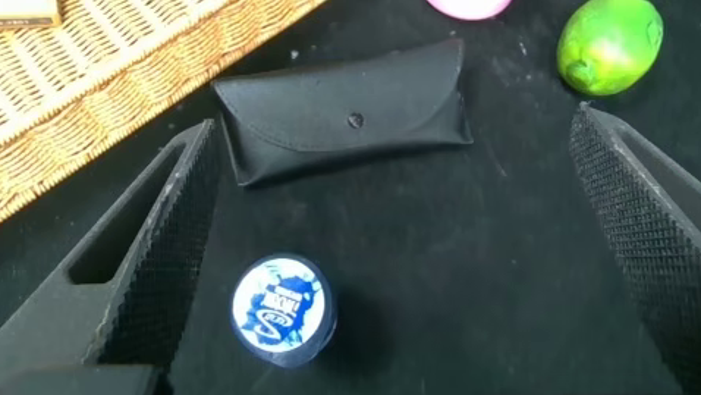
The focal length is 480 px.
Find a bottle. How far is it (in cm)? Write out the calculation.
Location: (282, 310)
Edge pixels: (253, 264), (314, 356)
Apparent size = sqrt((314 - 253)**2 + (356 - 264)**2) = 110 px
Actual size ~ 4.9 cm
Depth = focal length * actual size / apparent size = 480 * 4.9 / 110 = 21.4 cm
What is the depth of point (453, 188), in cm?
32.1
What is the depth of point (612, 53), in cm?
31.2
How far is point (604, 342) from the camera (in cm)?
28.6
